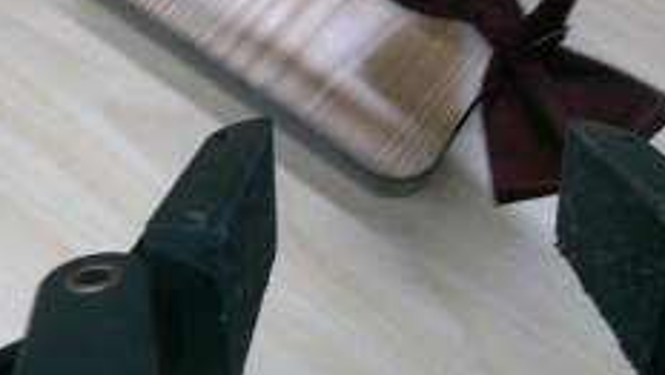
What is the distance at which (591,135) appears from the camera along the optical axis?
90 mm

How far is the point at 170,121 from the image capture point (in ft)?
0.893

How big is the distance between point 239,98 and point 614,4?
18.0 cm

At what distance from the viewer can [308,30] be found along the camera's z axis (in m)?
0.273

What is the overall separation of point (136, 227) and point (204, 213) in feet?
0.647

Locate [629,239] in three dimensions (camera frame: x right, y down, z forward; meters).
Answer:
(0.038, 0.007, 0.078)

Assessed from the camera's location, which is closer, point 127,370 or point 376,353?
point 127,370

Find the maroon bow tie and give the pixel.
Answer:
(505, 58)

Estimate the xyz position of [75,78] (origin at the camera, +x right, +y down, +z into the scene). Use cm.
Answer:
(-11.4, -4.9, 27.9)

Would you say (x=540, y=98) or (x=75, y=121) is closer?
(x=540, y=98)

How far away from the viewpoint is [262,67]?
270 millimetres

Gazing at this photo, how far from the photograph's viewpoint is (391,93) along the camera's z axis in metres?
0.265

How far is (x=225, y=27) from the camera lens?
275 mm

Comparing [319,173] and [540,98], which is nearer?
[540,98]

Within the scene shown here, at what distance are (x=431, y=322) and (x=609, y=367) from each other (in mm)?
70

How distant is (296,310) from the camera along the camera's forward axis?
0.249 metres

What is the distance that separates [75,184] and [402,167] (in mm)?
136

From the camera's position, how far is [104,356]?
0.195 ft
